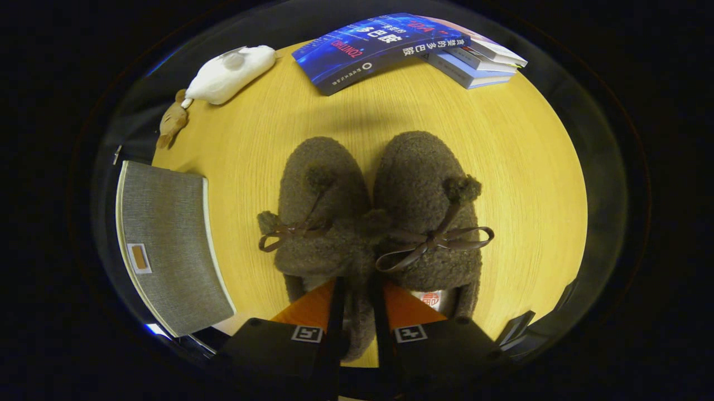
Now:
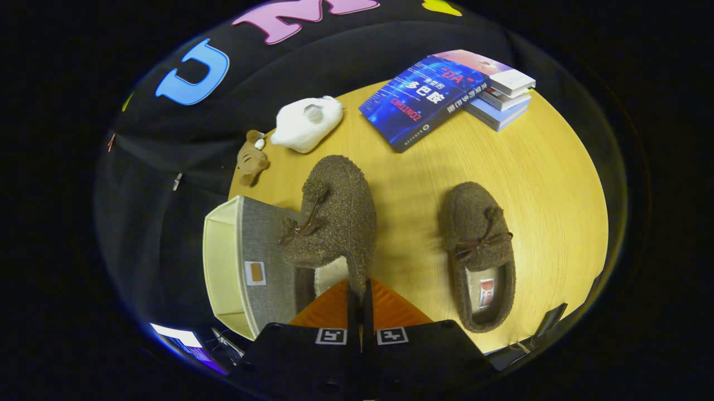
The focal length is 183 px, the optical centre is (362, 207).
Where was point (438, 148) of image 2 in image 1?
[380, 94]
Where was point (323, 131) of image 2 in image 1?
[242, 78]
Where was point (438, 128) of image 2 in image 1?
[386, 73]
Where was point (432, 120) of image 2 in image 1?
[378, 57]
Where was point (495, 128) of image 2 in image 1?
[465, 85]
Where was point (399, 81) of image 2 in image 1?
[351, 27]
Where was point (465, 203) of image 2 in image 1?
[411, 162]
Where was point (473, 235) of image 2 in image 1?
[420, 222]
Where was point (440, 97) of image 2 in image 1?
[397, 38]
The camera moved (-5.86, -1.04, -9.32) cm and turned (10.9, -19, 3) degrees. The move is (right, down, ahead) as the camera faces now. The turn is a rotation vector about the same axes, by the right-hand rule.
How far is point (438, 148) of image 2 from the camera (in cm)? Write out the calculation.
Same point in image 1: (380, 94)
Lens distortion: too large to triangulate
Depth ≈ 30.1 cm
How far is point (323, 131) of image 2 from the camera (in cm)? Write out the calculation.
Same point in image 1: (242, 78)
Lens distortion: too large to triangulate
Depth ≈ 39.6 cm
